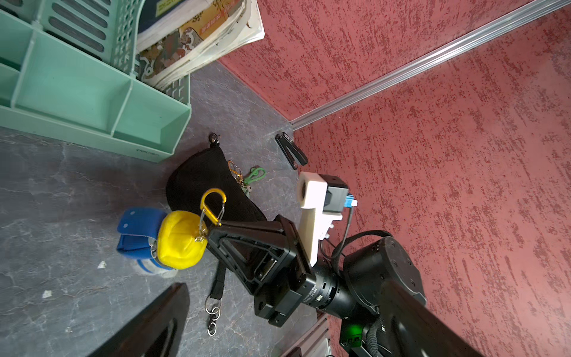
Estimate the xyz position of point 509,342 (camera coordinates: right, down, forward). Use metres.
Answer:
(0.548, 0.376, 0.485)

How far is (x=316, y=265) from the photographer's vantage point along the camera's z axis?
0.233 metres

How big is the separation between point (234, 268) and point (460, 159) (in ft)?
2.352

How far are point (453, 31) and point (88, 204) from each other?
96.4 cm

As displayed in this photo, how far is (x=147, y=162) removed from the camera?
0.334 metres

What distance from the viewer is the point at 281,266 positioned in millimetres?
208

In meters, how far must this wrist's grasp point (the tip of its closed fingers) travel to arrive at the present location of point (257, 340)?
0.445

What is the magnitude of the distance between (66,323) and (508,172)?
923 millimetres

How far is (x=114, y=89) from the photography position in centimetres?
26.4

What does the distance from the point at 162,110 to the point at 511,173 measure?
841 mm

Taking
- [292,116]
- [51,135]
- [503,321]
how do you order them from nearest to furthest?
[51,135]
[503,321]
[292,116]

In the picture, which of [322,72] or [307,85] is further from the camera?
[307,85]

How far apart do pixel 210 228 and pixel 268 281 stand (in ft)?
0.262

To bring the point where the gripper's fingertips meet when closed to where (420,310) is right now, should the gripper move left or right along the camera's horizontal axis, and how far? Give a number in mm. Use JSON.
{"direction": "right", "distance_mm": 50}

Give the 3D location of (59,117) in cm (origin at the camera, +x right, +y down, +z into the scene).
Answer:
(-26.6, -6.6, 23.7)

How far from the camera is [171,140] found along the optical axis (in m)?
0.337

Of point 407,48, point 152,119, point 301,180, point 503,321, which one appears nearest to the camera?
point 301,180

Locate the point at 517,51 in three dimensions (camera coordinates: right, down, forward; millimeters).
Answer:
(680, -343, 582)

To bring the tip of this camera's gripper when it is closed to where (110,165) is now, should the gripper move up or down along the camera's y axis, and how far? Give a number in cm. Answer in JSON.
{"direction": "up", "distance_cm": 6.6}

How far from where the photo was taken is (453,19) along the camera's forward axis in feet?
1.884

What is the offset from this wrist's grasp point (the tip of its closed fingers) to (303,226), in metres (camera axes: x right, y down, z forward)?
(0.022, 0.001, 0.128)

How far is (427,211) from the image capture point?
0.619 metres

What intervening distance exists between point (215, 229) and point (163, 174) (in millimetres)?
218

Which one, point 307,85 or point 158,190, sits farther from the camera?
point 307,85

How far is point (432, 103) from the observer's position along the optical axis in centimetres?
67.0

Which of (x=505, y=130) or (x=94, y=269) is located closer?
(x=94, y=269)

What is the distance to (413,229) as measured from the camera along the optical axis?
63.0 cm
